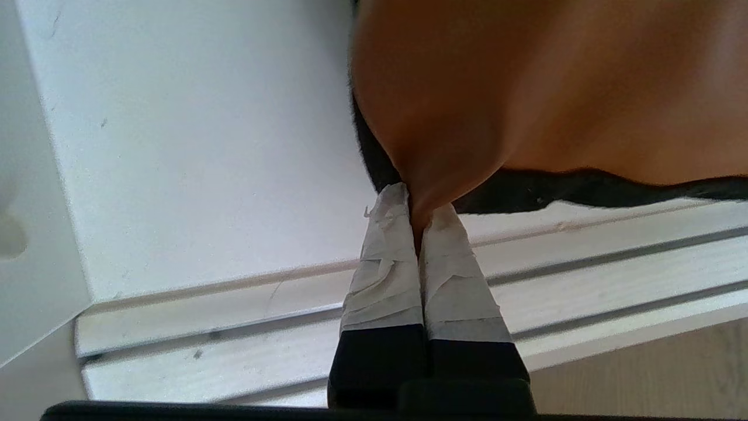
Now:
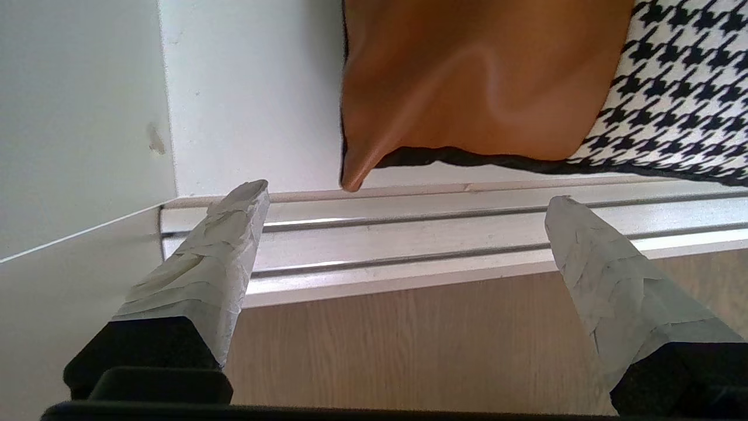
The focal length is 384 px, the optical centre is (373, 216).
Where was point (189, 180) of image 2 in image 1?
[106, 274]
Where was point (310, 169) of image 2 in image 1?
[314, 228]
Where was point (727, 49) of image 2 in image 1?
out of view
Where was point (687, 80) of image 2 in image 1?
out of view
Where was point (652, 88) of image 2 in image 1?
out of view
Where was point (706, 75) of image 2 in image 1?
out of view
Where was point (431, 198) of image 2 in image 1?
[509, 249]
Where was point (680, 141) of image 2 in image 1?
out of view
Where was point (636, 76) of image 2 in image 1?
out of view
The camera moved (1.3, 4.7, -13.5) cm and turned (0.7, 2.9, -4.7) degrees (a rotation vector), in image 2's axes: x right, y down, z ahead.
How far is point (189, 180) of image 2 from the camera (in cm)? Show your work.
Match in image 1: (106, 274)
Lens distortion: small
Without the rotation = (106, 274) rotated by (-0.7, -2.9, 4.7) degrees = (71, 257)
Disparity in x = 71 - 189 = -118 px
Pixels from centre = 71 - 373 = -302 px
Depth = (focal length * move right - pixels from centre * move ahead) / disparity = (384 * 1.3 - (-302) * (-13.5)) / (-118) = (499.2 - 4077) / (-118) = -3577.8 / (-118) = 30.3 cm
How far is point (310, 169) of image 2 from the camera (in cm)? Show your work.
Match in image 1: (314, 228)
Lens distortion: small
Without the rotation = (314, 228) rotated by (-0.7, -2.9, 4.7) degrees = (293, 227)
Disparity in y = 227 - 169 = 58 px
Pixels from centre = 227 - 216 = 11 px
Depth = (focal length * move down - pixels from centre * move ahead) / disparity = (384 * 4.7 - 11 * (-13.5)) / 58 = (1804.8 - (-148.5)) / 58 = 1953.3 / 58 = 33.7 cm
